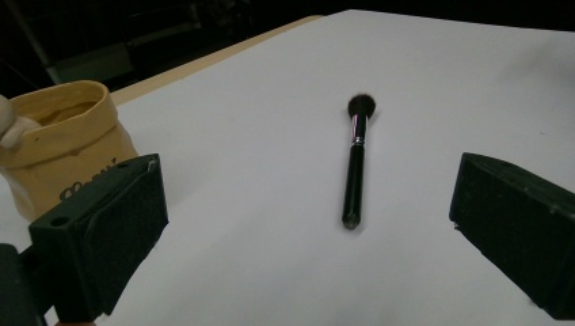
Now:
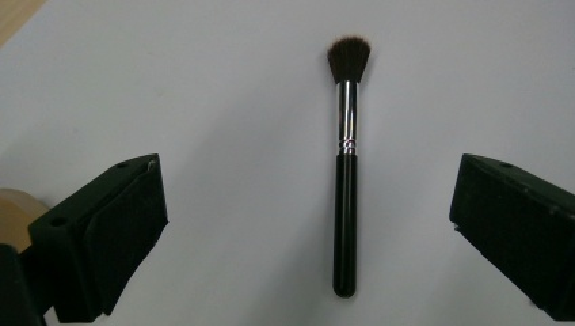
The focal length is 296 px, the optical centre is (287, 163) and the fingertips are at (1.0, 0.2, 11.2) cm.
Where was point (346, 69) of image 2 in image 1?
[359, 108]
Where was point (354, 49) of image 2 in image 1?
[365, 98]
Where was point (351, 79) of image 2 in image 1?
[362, 113]
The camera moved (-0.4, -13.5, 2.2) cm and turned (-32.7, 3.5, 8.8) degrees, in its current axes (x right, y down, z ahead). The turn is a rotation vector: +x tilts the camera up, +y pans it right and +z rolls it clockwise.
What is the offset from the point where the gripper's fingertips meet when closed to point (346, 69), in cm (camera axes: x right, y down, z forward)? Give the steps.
Match in image 1: (359, 108)
Lens distortion: small
With the camera's turn undone = (359, 108) rotated by (32.7, -3.5, -8.8) degrees = (333, -127)
Disparity in y = -127 - 69 = -196 px
Pixels from centre = -127 - 163 = -290 px
Depth = (focal length * move down - pixels from centre * move ahead) / disparity = (296 * (-13.5) - (-290) * 2.2) / (-196) = (-3996 - (-638)) / (-196) = -3358 / (-196) = 17.1 cm
Right of the camera = (x - centre x) * depth / focal length = (346 - 287) * 17.1 / 296 = 3.4 cm
Down from the camera = (y - centre y) * depth / focal length = (69 - 163) * 17.1 / 296 = -5.4 cm
Offset = (right, down, depth) - fingertips = (3.4, -5.4, 17.1) - (1.0, 0.2, 11.2) = (2.4, -5.6, 5.9) cm
Between the fingers? no
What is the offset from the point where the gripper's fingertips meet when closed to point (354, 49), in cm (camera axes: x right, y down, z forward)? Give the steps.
Match in image 1: (365, 98)
Lens distortion: small
With the camera's turn undone = (365, 98) rotated by (32.7, -3.5, -8.8) degrees = (341, -147)
Disparity in y = -147 - 49 = -196 px
Pixels from centre = -147 - 163 = -310 px
Depth = (focal length * move down - pixels from centre * move ahead) / disparity = (296 * (-13.5) - (-310) * 2.2) / (-196) = (-3996 - (-682)) / (-196) = -3314 / (-196) = 16.9 cm
Right of the camera = (x - centre x) * depth / focal length = (354 - 287) * 16.9 / 296 = 3.8 cm
Down from the camera = (y - centre y) * depth / focal length = (49 - 163) * 16.9 / 296 = -6.5 cm
Offset = (right, down, depth) - fingertips = (3.8, -6.5, 16.9) - (1.0, 0.2, 11.2) = (2.8, -6.7, 5.7) cm
Between the fingers? no
